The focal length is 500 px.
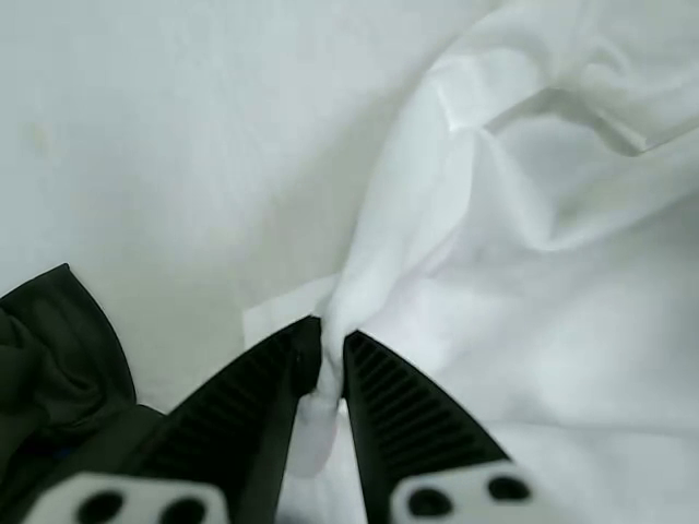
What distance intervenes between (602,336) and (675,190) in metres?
0.053

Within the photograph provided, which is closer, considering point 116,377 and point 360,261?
point 360,261

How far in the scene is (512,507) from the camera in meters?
0.070

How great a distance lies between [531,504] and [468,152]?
12.5 centimetres

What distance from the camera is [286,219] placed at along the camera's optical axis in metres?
0.221

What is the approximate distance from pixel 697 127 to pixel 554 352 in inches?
3.32

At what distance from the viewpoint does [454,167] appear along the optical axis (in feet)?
0.564

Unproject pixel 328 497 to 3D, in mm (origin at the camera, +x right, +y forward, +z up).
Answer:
(-4, 203, -98)

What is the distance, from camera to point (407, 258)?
169 millimetres

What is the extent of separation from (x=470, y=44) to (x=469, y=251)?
0.071 metres

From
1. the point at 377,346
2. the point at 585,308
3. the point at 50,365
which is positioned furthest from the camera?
the point at 50,365

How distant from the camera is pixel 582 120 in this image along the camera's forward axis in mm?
165

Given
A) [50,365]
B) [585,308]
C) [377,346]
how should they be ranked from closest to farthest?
[377,346] → [585,308] → [50,365]

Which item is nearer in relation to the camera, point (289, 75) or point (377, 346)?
point (377, 346)

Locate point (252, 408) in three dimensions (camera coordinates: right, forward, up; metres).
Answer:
(-0.017, 0.096, -0.030)

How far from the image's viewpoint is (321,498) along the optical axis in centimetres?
20.4

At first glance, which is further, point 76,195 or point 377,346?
point 76,195

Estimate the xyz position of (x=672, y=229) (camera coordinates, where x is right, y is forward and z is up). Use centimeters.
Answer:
(10.8, 16.1, 0.8)

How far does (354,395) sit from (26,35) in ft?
0.854

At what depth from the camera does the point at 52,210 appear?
0.252 m

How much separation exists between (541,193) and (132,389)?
206mm

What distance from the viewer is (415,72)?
20.4 centimetres

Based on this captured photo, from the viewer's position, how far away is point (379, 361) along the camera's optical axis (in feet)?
0.382
